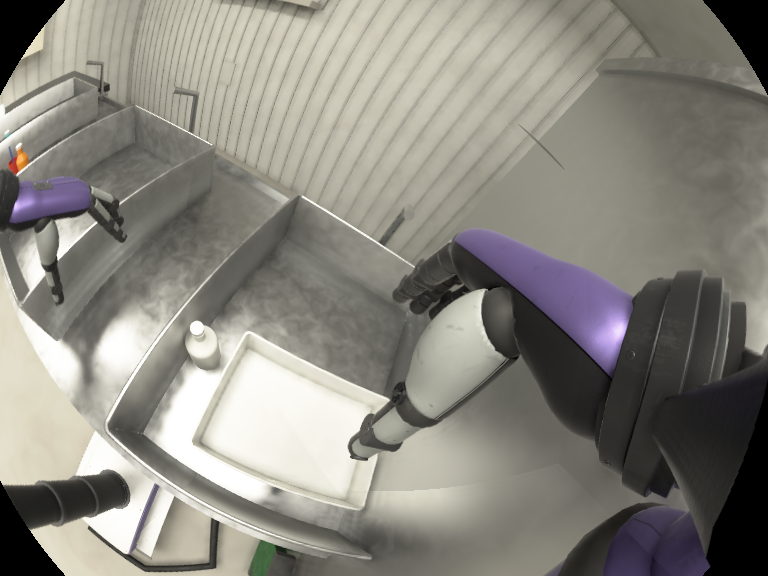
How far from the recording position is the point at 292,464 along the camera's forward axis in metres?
0.600

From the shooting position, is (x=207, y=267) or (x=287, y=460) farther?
(x=207, y=267)

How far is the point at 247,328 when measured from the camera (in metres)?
0.767

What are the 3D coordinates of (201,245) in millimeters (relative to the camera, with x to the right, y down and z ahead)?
(-703, -164, 817)

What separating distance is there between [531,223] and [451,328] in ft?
2.113

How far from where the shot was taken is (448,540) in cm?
27.6

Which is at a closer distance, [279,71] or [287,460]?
[287,460]

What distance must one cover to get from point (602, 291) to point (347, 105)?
231.9 cm

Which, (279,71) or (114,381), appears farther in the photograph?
(279,71)

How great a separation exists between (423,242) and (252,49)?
8.661 ft

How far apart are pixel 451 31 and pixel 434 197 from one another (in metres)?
1.460

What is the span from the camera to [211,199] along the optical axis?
942mm

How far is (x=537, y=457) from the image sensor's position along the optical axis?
27.0cm

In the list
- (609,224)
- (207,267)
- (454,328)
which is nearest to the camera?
(454,328)

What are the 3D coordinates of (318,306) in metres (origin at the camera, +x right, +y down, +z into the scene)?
(-0.247, 0.070, 0.955)

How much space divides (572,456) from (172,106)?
4.255m

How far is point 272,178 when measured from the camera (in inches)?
96.81

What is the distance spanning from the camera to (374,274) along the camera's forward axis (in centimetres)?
105.4

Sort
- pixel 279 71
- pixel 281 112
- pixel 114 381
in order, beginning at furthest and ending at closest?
pixel 281 112 → pixel 279 71 → pixel 114 381

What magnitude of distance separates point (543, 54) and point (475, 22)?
0.536 metres

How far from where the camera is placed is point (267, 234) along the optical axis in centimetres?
80.5

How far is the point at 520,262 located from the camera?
0.390 ft

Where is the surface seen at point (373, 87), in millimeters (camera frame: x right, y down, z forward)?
(-83, -1592, 1625)
